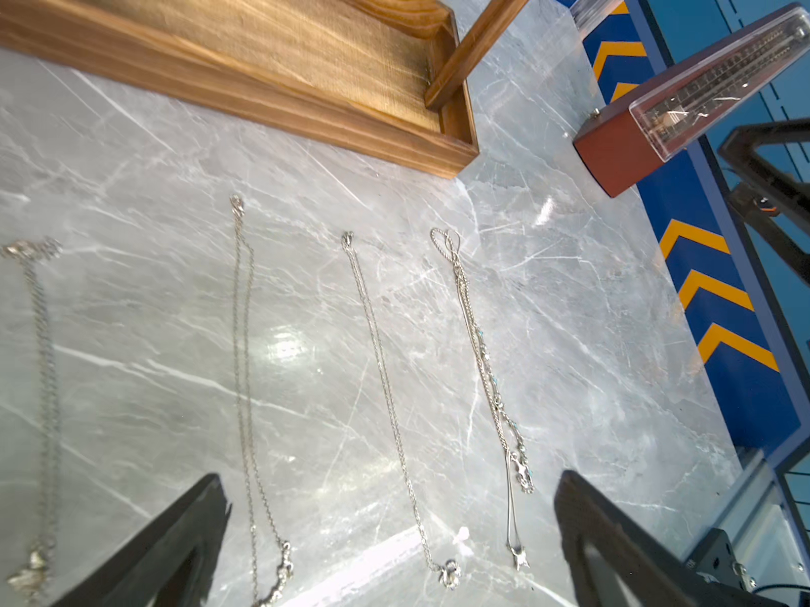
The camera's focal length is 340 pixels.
How far sideways must you move the gripper to be aligned with the brown jewelry display stand near column 327, row 70, in cm? Answer in JSON. Count right as positive. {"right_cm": -5.1}
How far does the arm still need to advance before the fingertips are even with the brown jewelry display stand near column 327, row 70, in cm? Answer in JSON. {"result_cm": 25.7}
in gripper frame, up/down to the brown jewelry display stand near column 327, row 70, in cm? Answer in JSON. Count down as positive. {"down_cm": -11.7}
